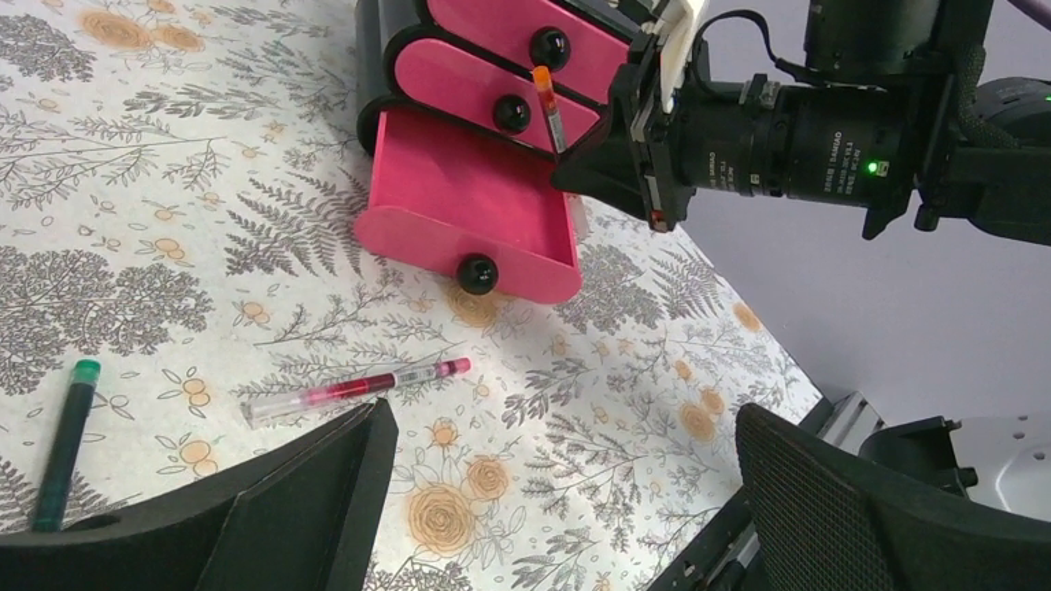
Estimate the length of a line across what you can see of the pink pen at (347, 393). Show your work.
Real span ≈ 14.0 cm
Edges: (244, 415), (469, 367)
Span in the image = sqrt((469 - 244)^2 + (415 - 367)^2) = 230 px
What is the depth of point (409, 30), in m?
0.406
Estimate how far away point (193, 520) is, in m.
0.073
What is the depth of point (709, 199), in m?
0.766
